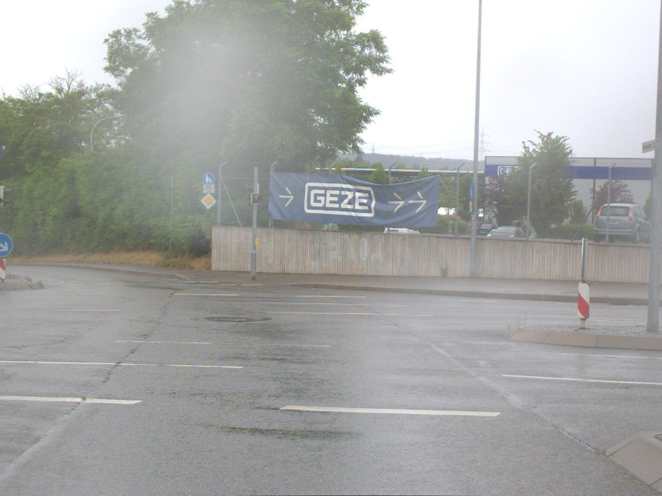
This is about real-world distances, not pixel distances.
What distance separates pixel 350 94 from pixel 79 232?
117ft

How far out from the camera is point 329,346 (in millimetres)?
18394

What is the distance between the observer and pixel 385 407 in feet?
39.7

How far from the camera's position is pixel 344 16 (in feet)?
166

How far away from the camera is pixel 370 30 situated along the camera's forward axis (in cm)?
5139

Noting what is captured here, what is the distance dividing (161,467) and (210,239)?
44.6m

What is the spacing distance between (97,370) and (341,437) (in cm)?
550

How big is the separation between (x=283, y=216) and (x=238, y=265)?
2674 mm

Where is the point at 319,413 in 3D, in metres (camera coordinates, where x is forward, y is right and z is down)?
(11.47, -0.09, 1.33)

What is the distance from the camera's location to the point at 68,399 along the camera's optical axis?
12.5 meters

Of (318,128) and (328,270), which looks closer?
(328,270)

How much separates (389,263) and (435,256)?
5.68 feet

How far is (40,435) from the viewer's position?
1047cm

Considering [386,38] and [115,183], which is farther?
[115,183]

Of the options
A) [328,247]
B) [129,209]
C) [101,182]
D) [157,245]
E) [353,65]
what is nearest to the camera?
[328,247]

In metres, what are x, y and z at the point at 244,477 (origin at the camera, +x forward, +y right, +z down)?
(8.66, -0.53, 1.39)

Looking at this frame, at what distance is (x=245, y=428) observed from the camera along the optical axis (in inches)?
421

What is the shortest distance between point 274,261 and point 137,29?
679 inches

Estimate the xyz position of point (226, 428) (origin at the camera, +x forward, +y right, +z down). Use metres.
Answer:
(10.66, -0.78, 1.35)

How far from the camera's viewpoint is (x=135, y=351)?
17.3m

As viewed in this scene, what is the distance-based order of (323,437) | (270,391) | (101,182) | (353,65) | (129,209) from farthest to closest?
1. (101,182)
2. (129,209)
3. (353,65)
4. (270,391)
5. (323,437)

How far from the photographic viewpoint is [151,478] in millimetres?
8559
